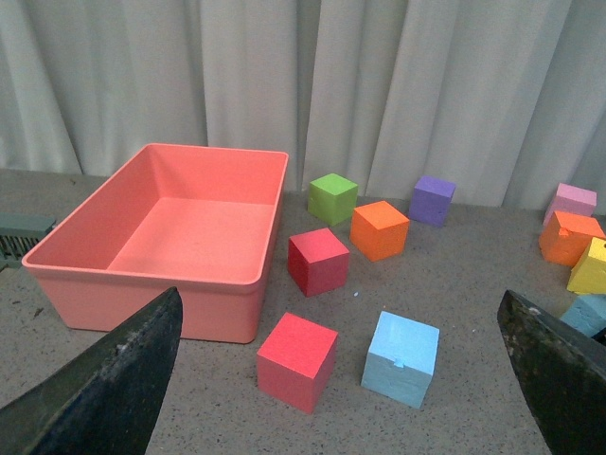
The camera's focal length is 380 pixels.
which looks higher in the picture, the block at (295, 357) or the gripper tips The gripper tips
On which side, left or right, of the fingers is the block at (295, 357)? Left
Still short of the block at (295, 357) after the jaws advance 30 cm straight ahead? Nope
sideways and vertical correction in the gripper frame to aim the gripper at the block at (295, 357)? 1.6 cm to the left, then 20.5 cm down
